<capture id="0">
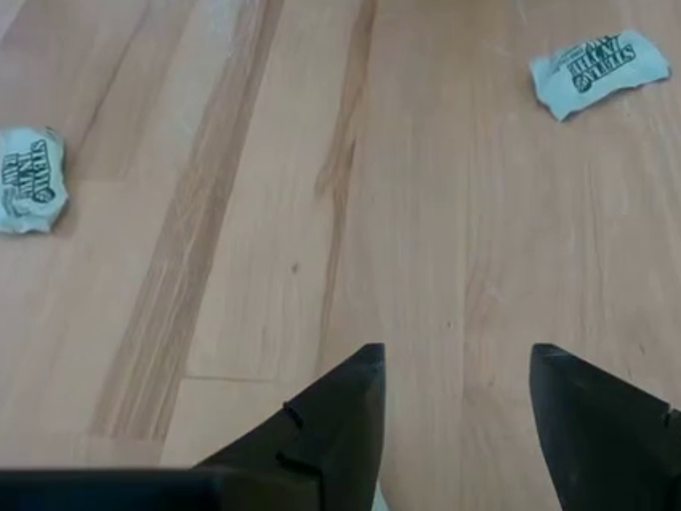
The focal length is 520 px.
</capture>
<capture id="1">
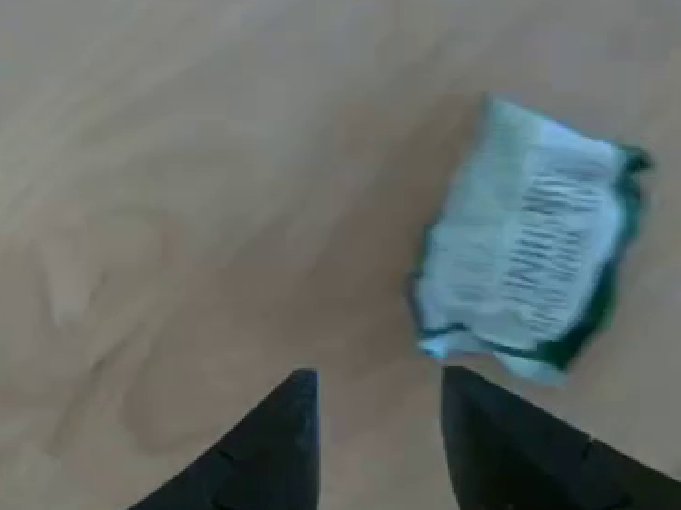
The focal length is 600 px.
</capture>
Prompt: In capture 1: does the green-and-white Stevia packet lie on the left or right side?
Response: Right

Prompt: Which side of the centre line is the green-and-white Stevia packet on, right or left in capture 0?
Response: Right

